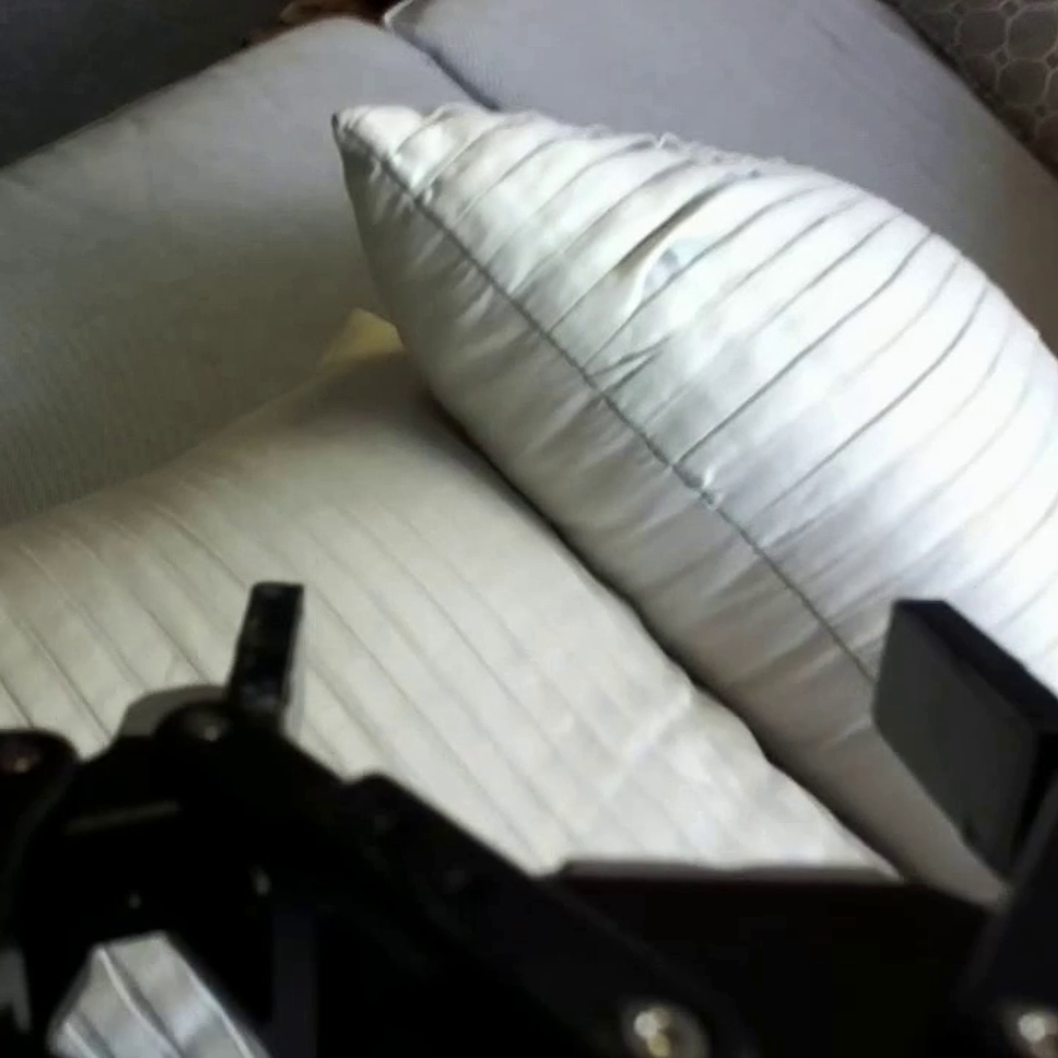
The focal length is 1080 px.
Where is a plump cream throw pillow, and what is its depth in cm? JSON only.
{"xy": [747, 412], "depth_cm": 28.9}
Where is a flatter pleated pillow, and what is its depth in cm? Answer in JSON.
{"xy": [420, 632], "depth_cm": 27.8}
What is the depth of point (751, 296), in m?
0.29
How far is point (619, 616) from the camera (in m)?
0.30
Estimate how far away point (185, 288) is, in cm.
50.7
